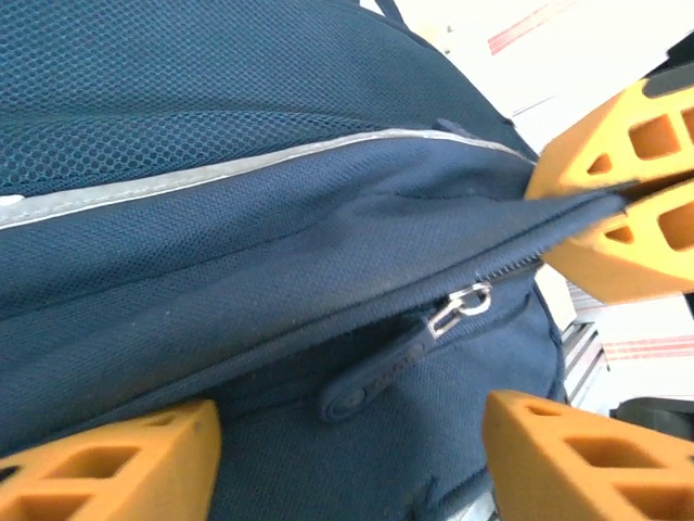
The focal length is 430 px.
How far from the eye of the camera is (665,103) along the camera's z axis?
94 mm

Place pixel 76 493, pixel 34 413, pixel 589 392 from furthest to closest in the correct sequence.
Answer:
pixel 589 392, pixel 34 413, pixel 76 493

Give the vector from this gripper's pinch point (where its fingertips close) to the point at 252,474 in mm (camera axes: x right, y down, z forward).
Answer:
(-23, 15, 4)

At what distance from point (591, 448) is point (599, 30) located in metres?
0.71

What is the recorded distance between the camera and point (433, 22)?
1.638 ft

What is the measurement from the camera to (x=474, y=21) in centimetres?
61.1

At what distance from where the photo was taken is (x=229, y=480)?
96 millimetres

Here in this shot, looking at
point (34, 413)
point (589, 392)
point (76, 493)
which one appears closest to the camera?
point (76, 493)

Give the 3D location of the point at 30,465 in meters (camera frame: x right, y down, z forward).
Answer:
(-0.048, 0.032, 0.065)

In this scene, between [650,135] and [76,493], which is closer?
[76,493]

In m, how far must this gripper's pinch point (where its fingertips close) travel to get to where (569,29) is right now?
0.73

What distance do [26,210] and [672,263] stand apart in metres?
0.14

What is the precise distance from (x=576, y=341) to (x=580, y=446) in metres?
0.62

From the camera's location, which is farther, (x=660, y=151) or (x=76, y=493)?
(x=660, y=151)

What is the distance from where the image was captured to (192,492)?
0.262 feet

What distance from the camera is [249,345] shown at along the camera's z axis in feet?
0.27

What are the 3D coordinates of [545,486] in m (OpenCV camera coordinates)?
(0.031, 0.035, 0.065)

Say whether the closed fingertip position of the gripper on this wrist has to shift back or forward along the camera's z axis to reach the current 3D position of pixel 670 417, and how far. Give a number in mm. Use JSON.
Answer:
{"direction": "forward", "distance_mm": 246}

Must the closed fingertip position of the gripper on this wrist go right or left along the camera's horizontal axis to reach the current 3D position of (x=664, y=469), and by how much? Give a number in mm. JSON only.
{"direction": "right", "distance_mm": 44}

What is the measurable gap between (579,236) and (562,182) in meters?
0.01

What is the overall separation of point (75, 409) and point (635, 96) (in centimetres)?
13.5

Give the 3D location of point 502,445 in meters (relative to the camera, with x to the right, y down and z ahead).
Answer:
(0.031, 0.036, 0.082)

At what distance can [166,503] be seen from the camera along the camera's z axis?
7.0 centimetres

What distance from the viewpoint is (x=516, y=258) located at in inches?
3.63

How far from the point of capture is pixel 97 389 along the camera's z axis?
0.08m

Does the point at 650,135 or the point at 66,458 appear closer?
the point at 66,458
